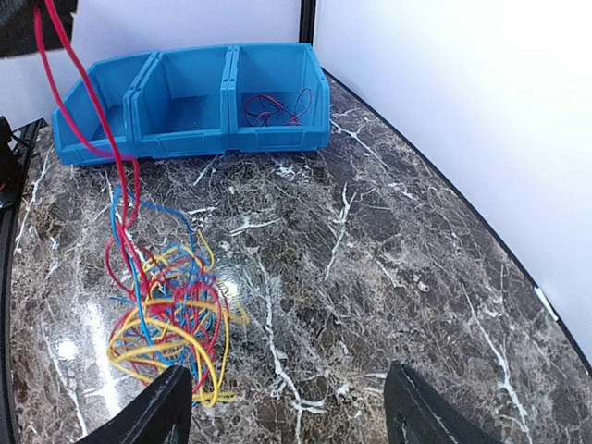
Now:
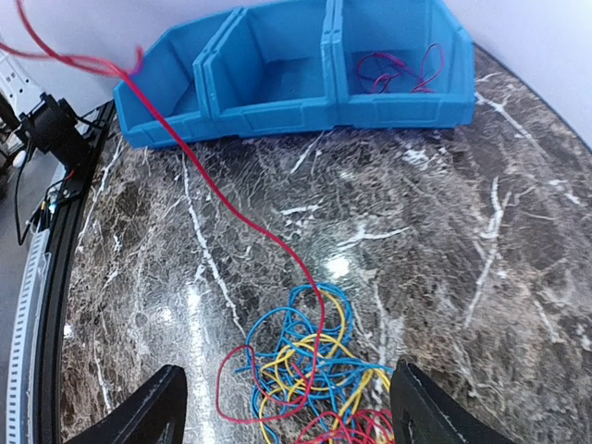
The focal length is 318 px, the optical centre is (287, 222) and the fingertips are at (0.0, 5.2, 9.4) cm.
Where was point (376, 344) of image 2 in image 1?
[263, 294]
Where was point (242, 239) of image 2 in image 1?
[160, 232]
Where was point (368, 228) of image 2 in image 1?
[251, 220]
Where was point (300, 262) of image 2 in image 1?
[204, 245]
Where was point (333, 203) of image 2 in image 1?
[225, 205]
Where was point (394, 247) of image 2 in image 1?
[270, 231]
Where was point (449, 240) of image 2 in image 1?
[309, 225]
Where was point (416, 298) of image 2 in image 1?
[288, 263]
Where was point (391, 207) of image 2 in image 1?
[267, 206]
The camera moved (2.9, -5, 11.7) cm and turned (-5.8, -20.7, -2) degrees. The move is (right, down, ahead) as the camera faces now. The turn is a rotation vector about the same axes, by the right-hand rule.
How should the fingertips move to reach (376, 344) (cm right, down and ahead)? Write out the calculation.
Match in image 1: (263, 294)
Lens distortion: too large to triangulate
Depth ~ 23.4 cm
Right of the camera ~ 7.1 cm
Down from the camera ~ 9.7 cm
Offset = (right, down, depth) - fingertips = (7.1, 9.7, 23.4) - (0.0, 5.2, 9.4) = (7.1, 4.5, 14.0) cm
Is that point where the fingertips would close? no
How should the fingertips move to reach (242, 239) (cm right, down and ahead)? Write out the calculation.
Match in image 1: (160, 232)
Lens distortion: small
Corrected for the turn = (160, 232) rotated by (5.8, 20.7, 2) degrees = (281, 198)
Parallax in y = 198 - 239 = -41 px
Pixels from centre = 198 - 222 = -24 px
Depth = (focal length * move down - pixels from centre * move ahead) / parallax = (318 * (-5) - (-24) * 11.7) / (-41) = (-1590 - (-280.8)) / (-41) = -1309.2 / (-41) = 31.9 cm
Right of the camera = (x - centre x) * depth / focal length = (242 - 287) * 31.9 / 318 = -4.5 cm
Down from the camera = (y - centre y) * depth / focal length = (239 - 222) * 31.9 / 318 = 1.7 cm
Offset = (right, down, depth) - fingertips = (-4.5, 1.7, 31.9) - (0.0, 5.2, 9.4) = (-4.5, -3.5, 22.5) cm
Is that point where the fingertips would close? no
